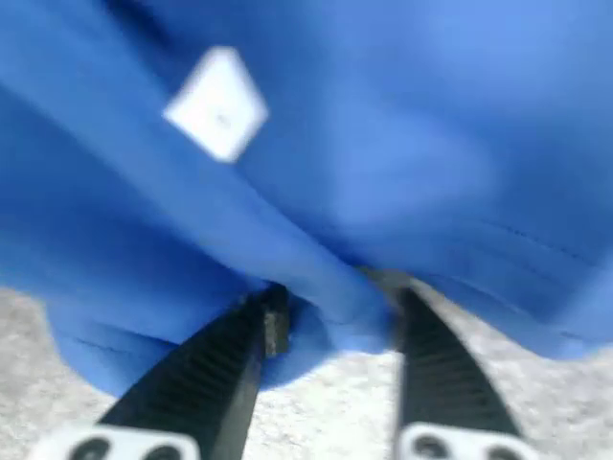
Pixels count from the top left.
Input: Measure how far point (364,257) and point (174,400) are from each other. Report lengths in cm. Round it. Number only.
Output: 5
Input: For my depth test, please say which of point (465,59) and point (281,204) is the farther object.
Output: point (281,204)
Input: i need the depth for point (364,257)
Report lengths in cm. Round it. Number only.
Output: 11
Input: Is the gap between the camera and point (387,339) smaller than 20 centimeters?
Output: yes
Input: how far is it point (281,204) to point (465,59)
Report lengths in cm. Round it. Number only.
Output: 5
